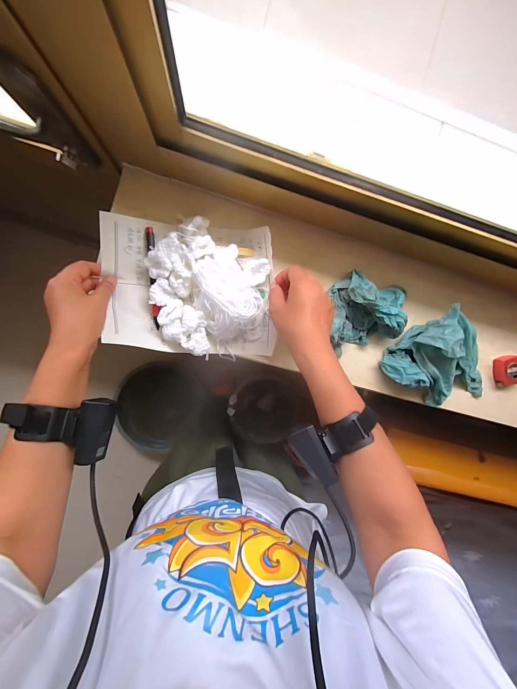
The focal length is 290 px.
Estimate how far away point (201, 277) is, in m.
0.378
